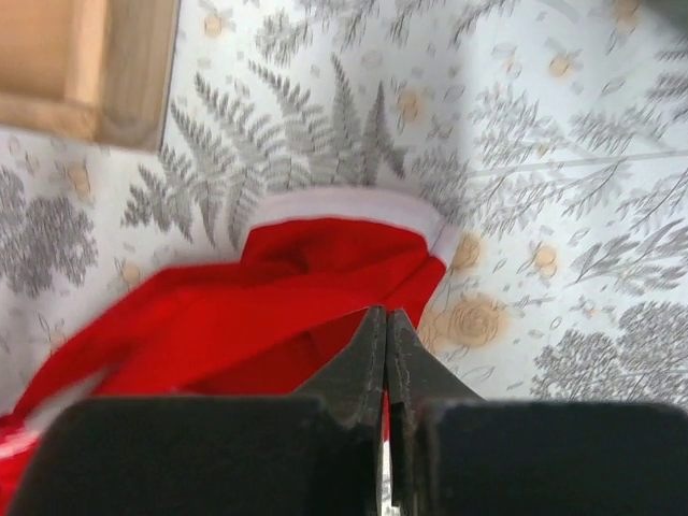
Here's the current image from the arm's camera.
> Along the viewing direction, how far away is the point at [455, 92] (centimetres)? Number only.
23.5
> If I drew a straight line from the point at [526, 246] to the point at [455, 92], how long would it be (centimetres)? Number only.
8.9
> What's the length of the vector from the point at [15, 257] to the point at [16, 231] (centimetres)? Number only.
1.5
